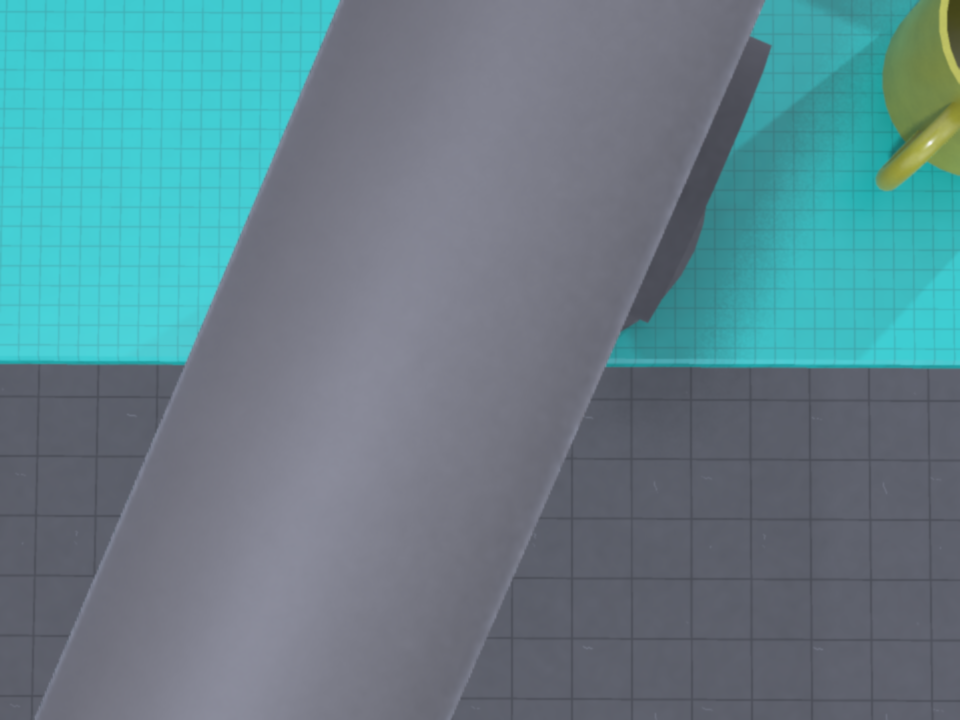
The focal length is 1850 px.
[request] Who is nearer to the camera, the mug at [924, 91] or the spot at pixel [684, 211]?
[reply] the spot at pixel [684, 211]
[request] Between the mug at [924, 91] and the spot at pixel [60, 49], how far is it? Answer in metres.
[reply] Looks like 0.385 m.
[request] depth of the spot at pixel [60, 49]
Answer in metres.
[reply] Somewhere near 0.844 m.
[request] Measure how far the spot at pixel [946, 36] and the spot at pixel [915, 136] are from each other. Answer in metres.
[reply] About 0.082 m apart.
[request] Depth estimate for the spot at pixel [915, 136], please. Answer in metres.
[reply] Roughly 0.812 m.
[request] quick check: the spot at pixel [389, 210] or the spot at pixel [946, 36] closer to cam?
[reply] It's the spot at pixel [389, 210].
